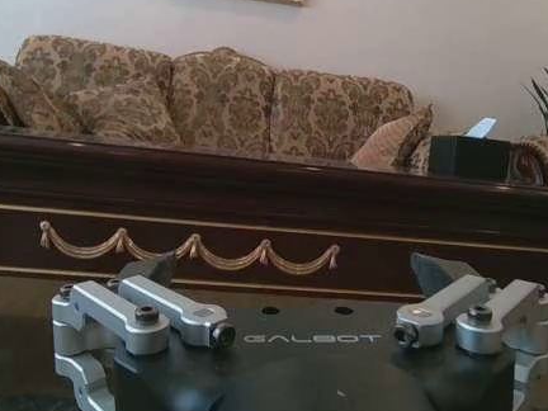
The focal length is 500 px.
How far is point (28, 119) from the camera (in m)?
1.938
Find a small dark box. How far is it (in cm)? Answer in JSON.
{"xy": [458, 155], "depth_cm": 102.1}
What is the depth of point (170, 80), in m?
2.574
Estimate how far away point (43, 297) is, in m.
1.485
